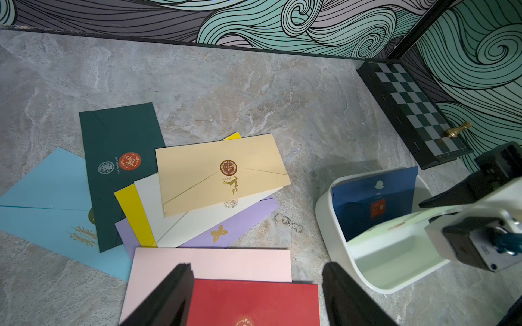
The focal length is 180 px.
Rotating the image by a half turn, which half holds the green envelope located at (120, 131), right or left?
right
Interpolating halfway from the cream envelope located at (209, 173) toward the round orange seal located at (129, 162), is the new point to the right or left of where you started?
left
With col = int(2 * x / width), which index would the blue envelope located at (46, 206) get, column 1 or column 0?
column 0
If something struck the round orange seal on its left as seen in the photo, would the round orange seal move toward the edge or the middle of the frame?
the middle
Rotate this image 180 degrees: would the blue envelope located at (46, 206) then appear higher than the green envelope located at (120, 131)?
yes
